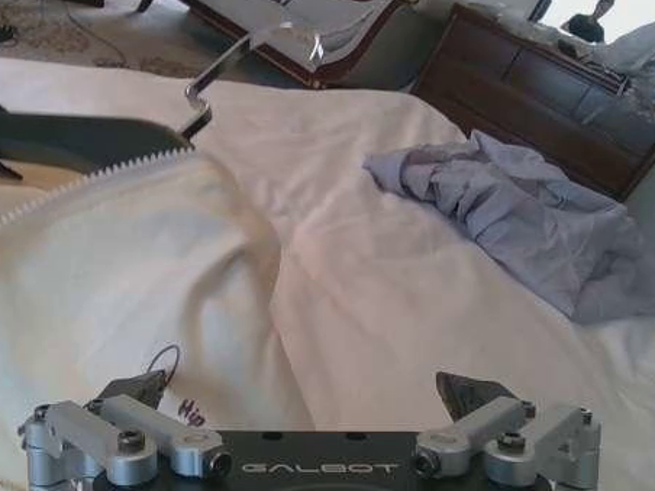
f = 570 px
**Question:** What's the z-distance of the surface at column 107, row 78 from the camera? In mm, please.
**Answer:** around 741 millimetres

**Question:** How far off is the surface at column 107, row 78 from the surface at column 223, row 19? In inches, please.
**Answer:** around 109.8 inches

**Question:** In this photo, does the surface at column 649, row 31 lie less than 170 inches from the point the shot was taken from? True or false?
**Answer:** true

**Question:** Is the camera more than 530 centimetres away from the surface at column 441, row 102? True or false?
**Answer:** false

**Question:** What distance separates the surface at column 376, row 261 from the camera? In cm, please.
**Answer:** around 66.1 centimetres

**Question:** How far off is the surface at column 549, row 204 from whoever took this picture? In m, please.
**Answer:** around 0.946 metres

